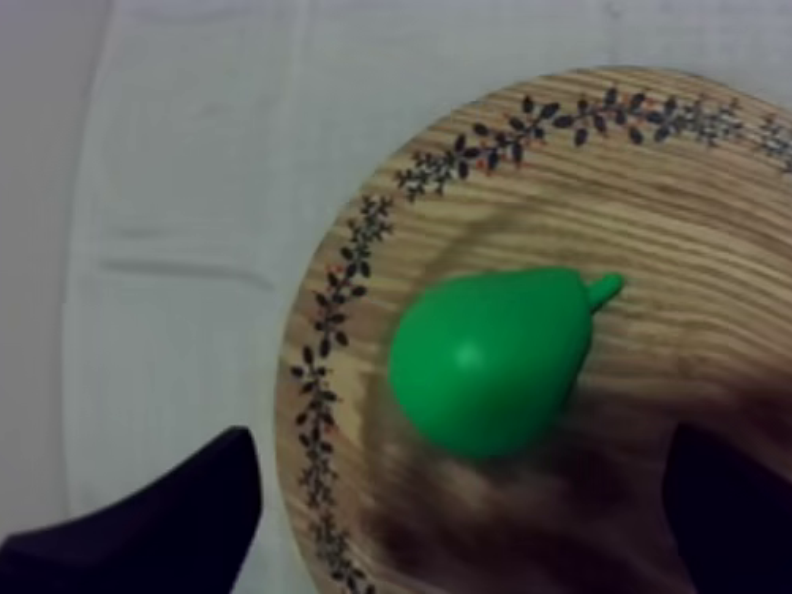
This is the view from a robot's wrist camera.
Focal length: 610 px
Roughly how far is the pear at pixel x=489, y=362 from the wooden board at pixel x=758, y=269 in the actual scene? (Unit: cm) Roughly is fine. Leave out the unit.

12

Estimate the pear's real width, not how big it looks in the image. (Unit: cm) Roughly is fine. Leave out the unit.

7

distance camera the wooden board
(Unit: cm) Roughly is fine. Leave out the unit.

23

